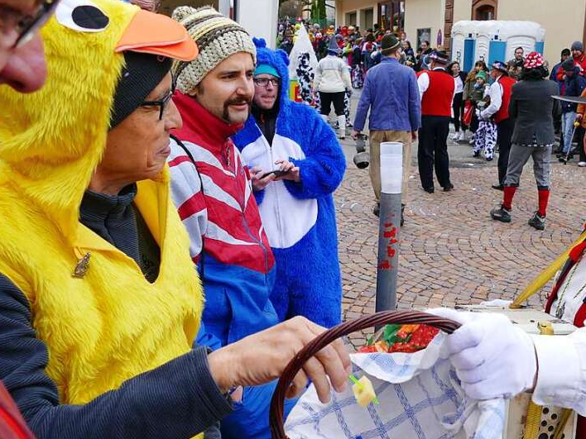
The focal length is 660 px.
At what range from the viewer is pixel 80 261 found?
1353 mm

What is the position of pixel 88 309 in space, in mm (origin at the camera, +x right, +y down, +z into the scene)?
(-403, 180, 1327)

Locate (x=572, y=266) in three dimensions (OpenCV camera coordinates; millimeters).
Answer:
(872, 147, 1998)

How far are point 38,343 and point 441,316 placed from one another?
0.80 metres

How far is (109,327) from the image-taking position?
1351mm

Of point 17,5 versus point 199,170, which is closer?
point 17,5

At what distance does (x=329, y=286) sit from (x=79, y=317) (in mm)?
2136

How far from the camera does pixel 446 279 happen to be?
19.3 ft

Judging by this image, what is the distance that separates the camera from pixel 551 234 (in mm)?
7233

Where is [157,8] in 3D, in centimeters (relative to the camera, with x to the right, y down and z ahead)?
(-101, -158, 505)

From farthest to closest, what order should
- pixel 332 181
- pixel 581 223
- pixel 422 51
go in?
pixel 422 51
pixel 581 223
pixel 332 181

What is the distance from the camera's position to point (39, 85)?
793 mm

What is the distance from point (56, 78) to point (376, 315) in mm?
776

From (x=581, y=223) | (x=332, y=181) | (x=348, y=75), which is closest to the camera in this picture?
(x=332, y=181)

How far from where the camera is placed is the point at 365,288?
5756 millimetres

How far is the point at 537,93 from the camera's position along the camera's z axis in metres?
7.60

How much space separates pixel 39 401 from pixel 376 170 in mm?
7130

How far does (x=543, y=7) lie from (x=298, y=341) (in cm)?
1668

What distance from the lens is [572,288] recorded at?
1.88 metres

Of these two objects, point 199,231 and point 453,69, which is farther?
point 453,69

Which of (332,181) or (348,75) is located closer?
(332,181)

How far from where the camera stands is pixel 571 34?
583 inches

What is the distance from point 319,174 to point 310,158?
0.45ft
